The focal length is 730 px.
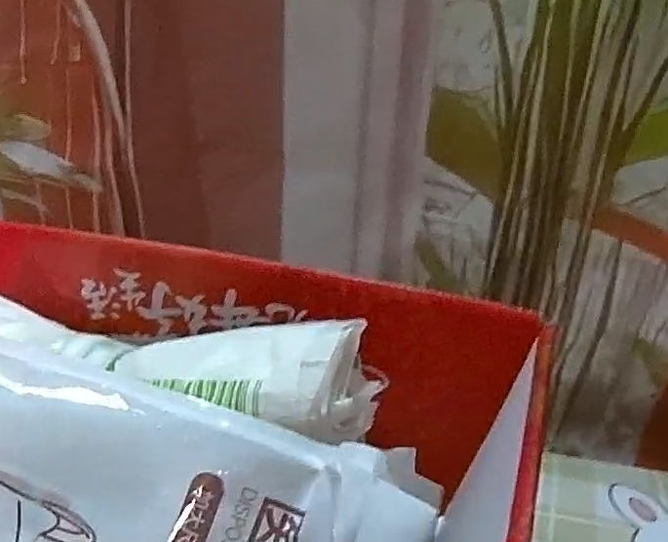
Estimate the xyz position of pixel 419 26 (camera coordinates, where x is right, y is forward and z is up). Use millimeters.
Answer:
(52, 436, 155)

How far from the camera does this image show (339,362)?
0.750 feet

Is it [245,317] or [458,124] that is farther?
[458,124]

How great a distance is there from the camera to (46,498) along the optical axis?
18.4 centimetres

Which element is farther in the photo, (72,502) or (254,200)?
(254,200)

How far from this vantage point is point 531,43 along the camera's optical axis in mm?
418

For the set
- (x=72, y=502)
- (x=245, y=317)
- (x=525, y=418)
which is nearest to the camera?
(x=72, y=502)

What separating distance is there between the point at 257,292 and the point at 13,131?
0.343 meters

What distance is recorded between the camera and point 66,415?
0.193 metres

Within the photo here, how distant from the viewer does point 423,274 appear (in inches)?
20.33

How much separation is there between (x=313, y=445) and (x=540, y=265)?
0.330 metres

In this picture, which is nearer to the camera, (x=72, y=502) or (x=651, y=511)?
(x=72, y=502)

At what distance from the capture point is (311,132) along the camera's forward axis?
486 mm

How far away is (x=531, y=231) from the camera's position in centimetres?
47.4

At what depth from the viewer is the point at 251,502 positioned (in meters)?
0.184

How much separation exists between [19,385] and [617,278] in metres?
0.385

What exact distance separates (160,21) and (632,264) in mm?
355

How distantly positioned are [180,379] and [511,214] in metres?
0.294

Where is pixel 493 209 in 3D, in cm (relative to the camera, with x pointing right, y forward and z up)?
(10.6, 47.8, 4.3)

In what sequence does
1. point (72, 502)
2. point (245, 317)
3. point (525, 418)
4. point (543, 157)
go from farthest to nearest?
1. point (543, 157)
2. point (245, 317)
3. point (525, 418)
4. point (72, 502)

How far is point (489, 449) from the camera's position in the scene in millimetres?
263

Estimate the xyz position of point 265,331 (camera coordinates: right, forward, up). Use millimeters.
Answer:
(-24, 250, -21)

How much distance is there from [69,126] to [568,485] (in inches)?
17.07
